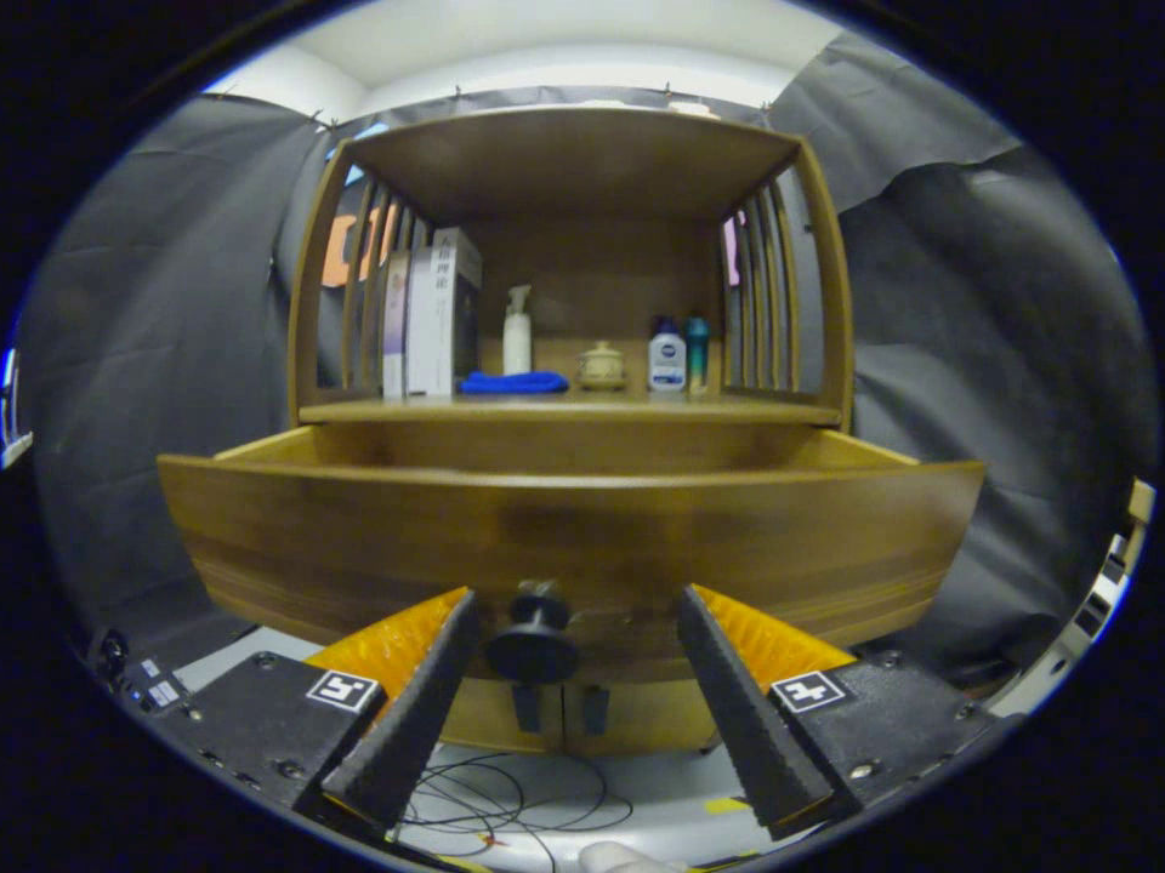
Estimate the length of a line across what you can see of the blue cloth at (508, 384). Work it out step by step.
Actual size ≈ 14.8 cm
Opposite edges: (459, 384), (568, 384)
Apparent size = 568 − 459 = 109 px
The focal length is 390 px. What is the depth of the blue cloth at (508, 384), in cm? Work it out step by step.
Depth = focal length × actual size / apparent size = 390 × 14.8 / 109 = 53.0 cm
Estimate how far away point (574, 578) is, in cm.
15.0
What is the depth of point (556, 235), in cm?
59.7
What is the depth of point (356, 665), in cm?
7.4
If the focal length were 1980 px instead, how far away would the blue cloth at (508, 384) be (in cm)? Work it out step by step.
Depth = focal length × actual size / apparent size = 1980 × 14.8 / 109 = 268.8 cm
